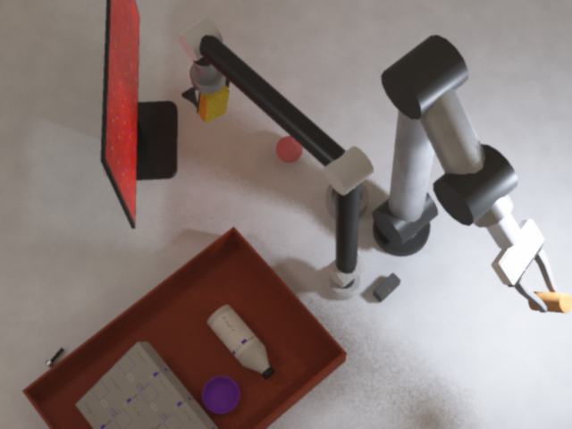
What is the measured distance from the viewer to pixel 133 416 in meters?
2.02

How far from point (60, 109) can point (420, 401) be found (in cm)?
116.6

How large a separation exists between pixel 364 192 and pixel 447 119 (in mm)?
637

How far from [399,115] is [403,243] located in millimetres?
467

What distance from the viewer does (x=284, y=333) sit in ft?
7.13

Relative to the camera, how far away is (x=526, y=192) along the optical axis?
230.1 centimetres

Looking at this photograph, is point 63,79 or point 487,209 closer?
point 487,209

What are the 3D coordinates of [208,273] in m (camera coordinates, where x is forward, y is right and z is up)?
(2.233, -0.184, -0.142)

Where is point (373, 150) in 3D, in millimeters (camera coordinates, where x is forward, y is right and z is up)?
(2354, 219, 161)

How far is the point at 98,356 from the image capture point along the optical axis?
216.0 cm

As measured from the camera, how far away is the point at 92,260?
7.397 feet

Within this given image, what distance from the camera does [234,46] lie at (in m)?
2.48

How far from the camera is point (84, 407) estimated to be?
2062 mm

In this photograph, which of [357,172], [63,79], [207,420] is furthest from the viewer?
[63,79]

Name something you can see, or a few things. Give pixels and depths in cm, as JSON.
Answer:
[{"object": "ball", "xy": [289, 149], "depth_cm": 228.9}, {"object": "bottle", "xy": [240, 340], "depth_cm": 210.1}]

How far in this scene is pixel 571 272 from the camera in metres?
2.22

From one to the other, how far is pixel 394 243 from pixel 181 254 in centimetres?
51.0

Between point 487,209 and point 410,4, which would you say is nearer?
point 487,209
